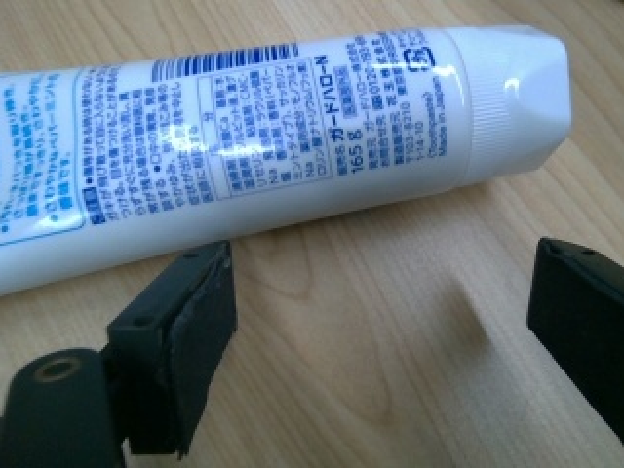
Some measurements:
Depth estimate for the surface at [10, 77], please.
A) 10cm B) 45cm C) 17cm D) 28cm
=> A) 10cm
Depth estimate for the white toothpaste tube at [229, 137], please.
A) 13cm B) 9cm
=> B) 9cm
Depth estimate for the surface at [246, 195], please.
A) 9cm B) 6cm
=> A) 9cm
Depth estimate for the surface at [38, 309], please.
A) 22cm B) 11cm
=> B) 11cm
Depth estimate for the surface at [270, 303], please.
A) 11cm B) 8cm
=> A) 11cm
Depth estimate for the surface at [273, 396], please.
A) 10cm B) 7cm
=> A) 10cm
